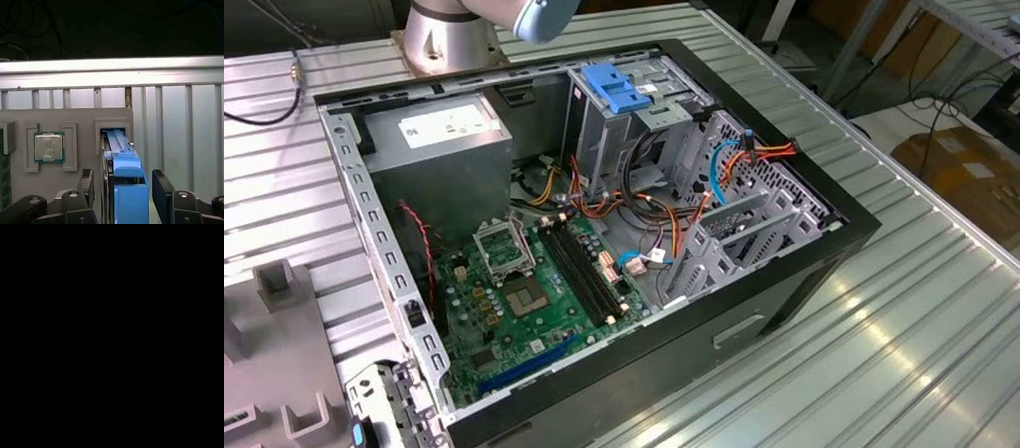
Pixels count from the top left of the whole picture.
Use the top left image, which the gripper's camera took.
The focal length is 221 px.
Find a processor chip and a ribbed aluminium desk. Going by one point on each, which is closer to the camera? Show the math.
Processor chip: pixel (49, 147), depth ~ 26.1 cm
Ribbed aluminium desk: pixel (210, 135), depth ~ 28.8 cm
Depths: 26.1 < 28.8
Closer to the camera: processor chip
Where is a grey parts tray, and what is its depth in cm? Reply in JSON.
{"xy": [71, 117], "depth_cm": 27.3}
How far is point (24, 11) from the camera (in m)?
1.074
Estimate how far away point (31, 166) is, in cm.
26.4
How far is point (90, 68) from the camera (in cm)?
28.1
